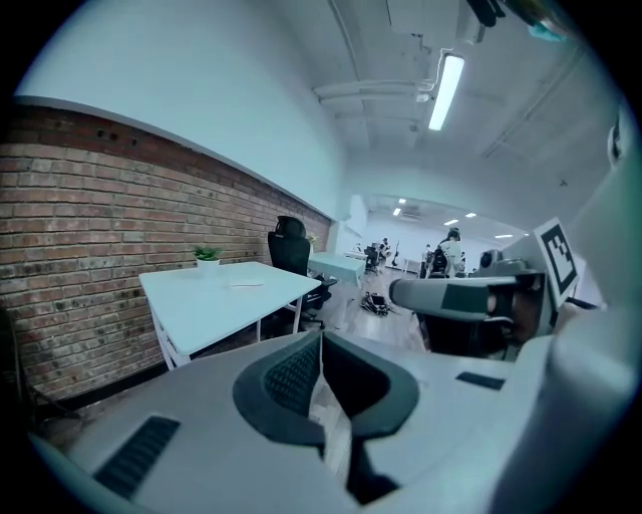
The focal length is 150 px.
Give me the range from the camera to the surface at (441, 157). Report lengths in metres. around 2.289 m
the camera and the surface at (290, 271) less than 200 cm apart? yes
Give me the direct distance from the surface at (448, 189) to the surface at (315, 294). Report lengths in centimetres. around 325.1 cm
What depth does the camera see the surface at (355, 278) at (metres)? around 1.609 m
